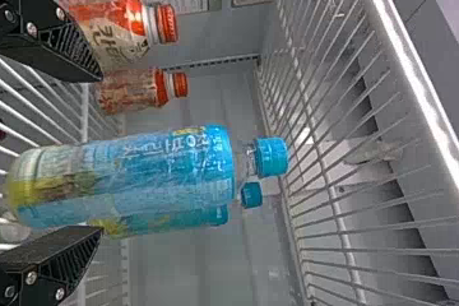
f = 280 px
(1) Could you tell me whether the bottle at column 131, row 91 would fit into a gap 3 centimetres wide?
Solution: No
